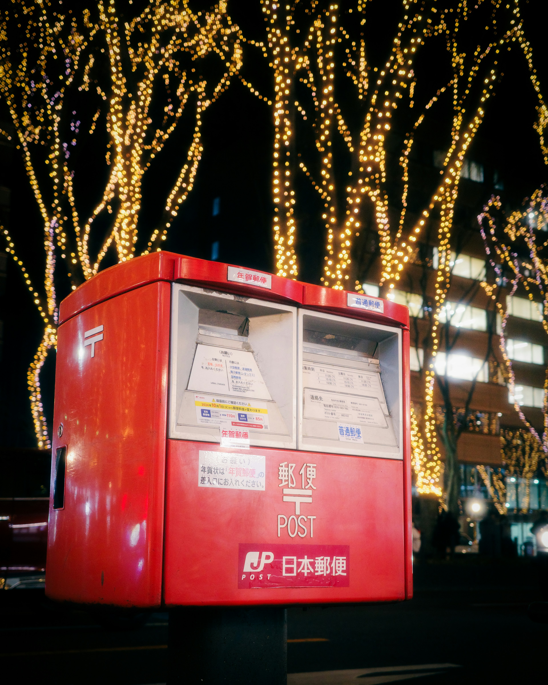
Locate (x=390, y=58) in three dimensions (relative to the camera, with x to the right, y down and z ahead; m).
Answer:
(1.93, -4.69, 11.17)

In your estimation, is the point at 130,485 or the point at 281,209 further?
the point at 281,209

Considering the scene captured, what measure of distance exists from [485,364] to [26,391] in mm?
23361

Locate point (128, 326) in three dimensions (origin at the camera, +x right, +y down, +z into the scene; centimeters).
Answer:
(-54, -6, 250)

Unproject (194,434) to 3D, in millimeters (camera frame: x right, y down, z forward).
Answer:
(-276, 320, 2354)

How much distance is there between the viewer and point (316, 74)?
13.6 metres

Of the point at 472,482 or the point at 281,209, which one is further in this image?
the point at 472,482

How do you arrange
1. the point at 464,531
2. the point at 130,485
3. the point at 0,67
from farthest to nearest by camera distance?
the point at 464,531 > the point at 0,67 > the point at 130,485

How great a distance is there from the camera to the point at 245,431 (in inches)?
97.4

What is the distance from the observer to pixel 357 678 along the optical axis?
570 centimetres

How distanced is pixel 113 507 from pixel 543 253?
3227 centimetres

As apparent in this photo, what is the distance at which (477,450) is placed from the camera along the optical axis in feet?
112

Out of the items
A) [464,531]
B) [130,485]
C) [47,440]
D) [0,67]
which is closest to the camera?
[130,485]

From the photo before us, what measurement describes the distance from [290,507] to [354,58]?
13.4 meters

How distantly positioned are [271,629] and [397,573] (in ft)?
1.95

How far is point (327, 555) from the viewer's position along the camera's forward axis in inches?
102

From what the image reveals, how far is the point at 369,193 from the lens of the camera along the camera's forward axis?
13.5m

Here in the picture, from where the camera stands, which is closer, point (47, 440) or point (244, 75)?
point (47, 440)

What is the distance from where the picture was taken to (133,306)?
249cm

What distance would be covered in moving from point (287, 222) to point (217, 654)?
10.7m

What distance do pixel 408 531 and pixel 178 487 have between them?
3.75ft

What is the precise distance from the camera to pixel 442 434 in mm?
24484

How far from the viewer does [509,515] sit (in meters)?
35.6
